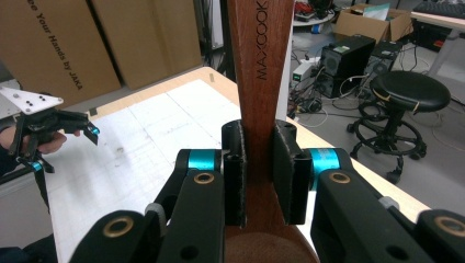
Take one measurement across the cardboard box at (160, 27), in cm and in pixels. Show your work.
Real size ≈ 75.8 cm
Endpoints: (109, 46), (194, 15)
Size in the image = √((194 − 109)² + (46 − 15)²) = 90 px
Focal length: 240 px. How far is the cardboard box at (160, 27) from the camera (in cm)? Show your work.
Distance from the camera = focal length × real size / size in the image = 240 × 75.8 / 90 = 202.1 cm
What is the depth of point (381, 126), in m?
1.54
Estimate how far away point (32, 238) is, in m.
1.14
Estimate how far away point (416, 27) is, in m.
2.52
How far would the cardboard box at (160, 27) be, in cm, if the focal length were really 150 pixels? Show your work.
Distance from the camera = focal length × real size / size in the image = 150 × 75.8 / 90 = 126.3 cm
